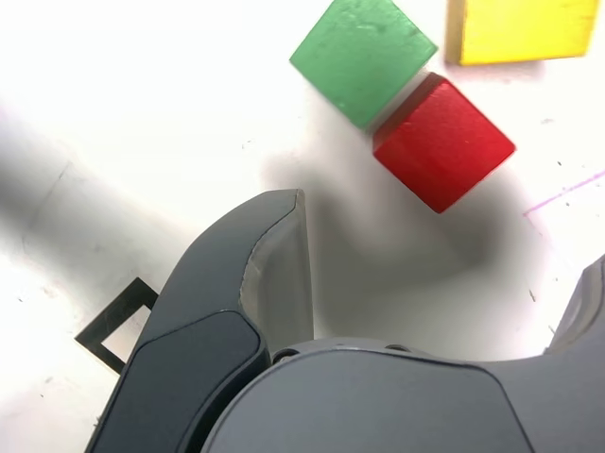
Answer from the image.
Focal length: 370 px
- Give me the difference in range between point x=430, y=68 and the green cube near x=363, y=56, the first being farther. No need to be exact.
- 3 centimetres
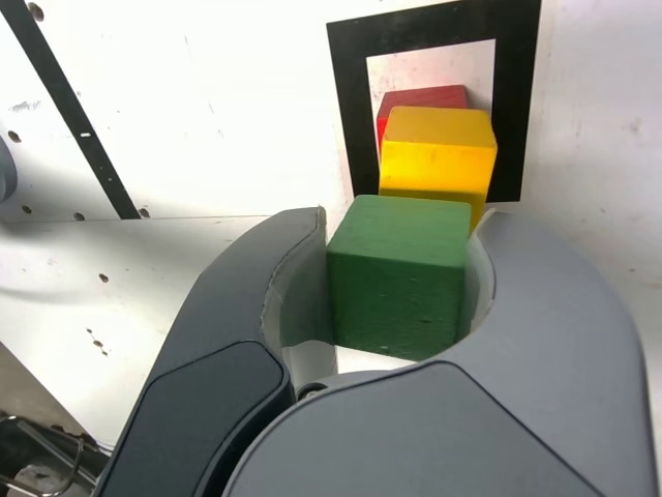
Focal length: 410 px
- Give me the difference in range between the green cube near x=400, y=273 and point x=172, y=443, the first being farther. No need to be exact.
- 5 centimetres
